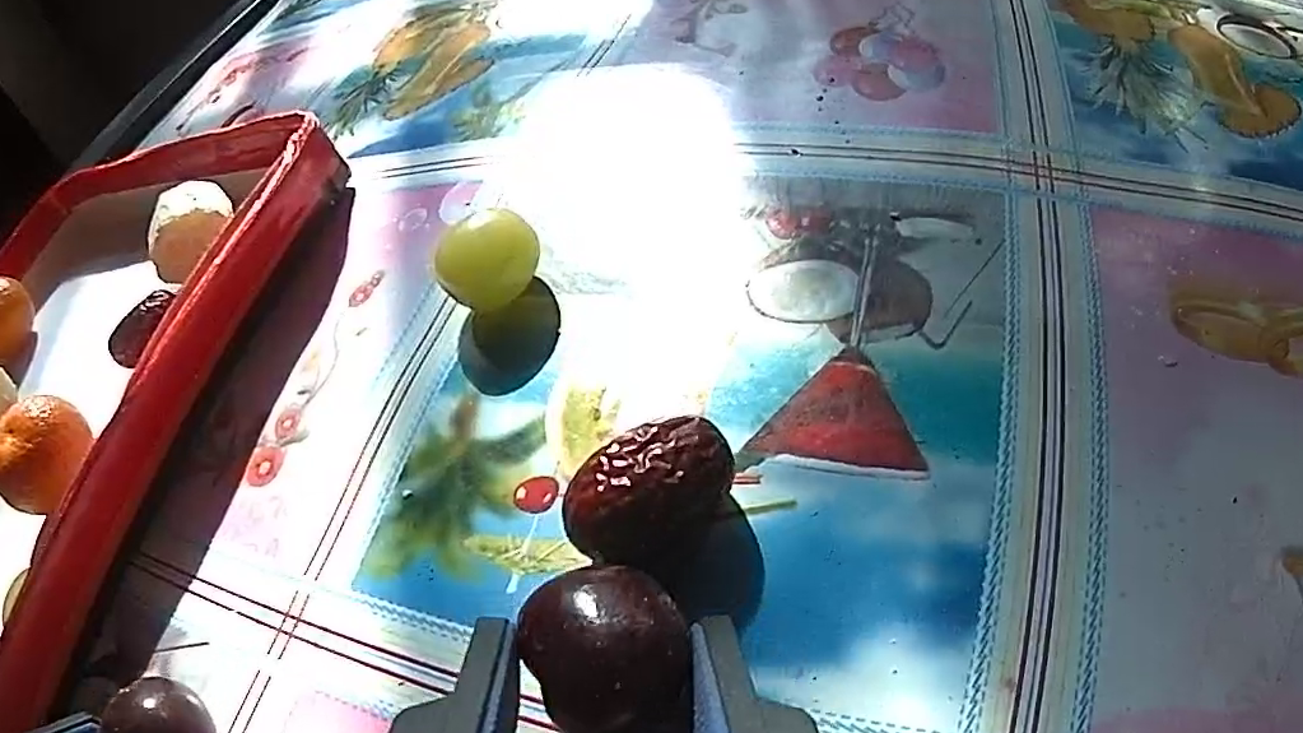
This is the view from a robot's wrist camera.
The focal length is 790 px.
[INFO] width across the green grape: 2.5cm
